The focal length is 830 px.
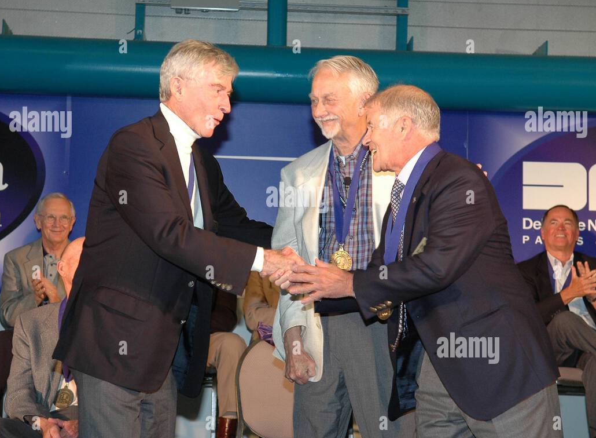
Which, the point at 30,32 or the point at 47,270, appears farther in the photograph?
the point at 30,32

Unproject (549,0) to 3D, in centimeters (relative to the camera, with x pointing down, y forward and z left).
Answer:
(-209, 796, -242)

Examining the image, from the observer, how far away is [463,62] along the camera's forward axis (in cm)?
646

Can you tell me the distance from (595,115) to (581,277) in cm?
162

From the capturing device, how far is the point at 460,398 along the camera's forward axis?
9.25 feet

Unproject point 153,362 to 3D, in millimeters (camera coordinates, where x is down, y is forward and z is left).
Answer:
(517, 2975, 520)

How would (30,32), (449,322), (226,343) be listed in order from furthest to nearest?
1. (30,32)
2. (226,343)
3. (449,322)

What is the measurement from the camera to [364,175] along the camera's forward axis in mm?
3605

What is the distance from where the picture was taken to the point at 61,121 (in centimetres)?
679

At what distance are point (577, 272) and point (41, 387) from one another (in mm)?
4296

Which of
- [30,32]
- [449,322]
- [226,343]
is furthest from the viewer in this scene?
[30,32]

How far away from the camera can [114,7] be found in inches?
304

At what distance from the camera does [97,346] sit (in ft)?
9.55

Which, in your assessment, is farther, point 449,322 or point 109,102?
point 109,102

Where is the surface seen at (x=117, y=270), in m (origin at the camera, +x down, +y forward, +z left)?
(0.19, 2.99, 0.65)

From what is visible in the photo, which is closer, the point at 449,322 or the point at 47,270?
the point at 449,322

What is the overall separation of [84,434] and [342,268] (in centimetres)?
125

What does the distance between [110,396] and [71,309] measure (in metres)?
0.35

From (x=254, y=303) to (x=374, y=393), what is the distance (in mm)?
2958

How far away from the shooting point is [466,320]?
2.81m

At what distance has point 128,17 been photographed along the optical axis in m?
7.71

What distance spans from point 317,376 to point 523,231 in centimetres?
398

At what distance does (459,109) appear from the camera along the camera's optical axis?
667cm
